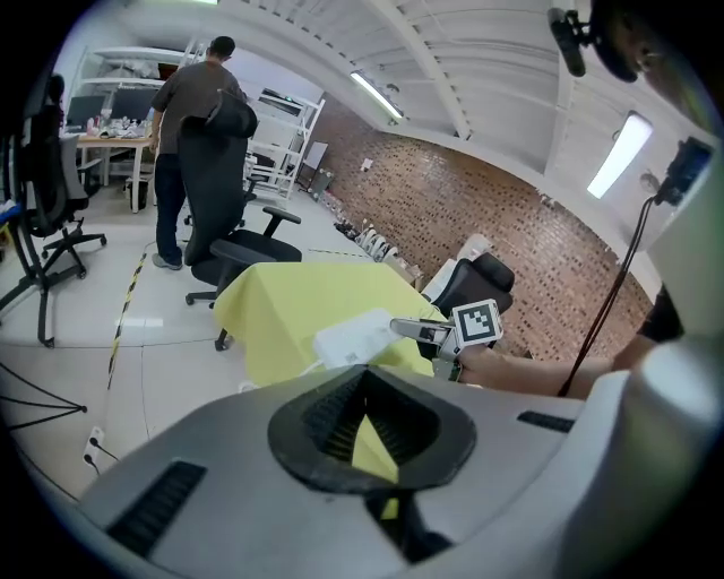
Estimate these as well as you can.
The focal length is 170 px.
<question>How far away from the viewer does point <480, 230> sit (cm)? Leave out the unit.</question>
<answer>215.8</answer>
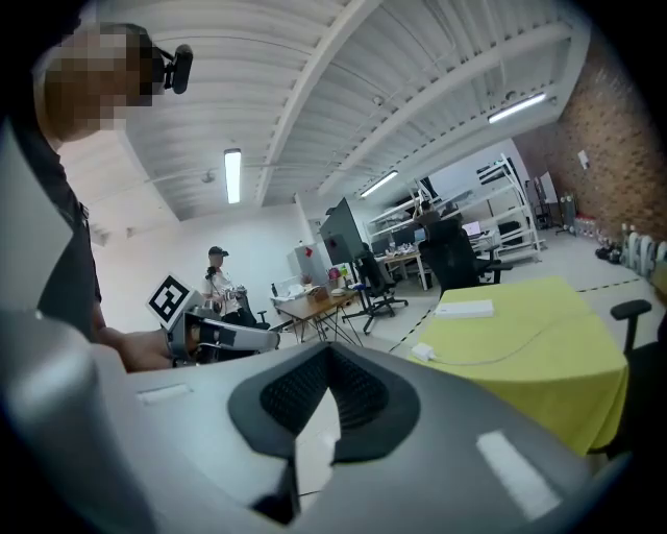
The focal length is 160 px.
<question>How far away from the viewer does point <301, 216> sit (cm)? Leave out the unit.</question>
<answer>356.6</answer>
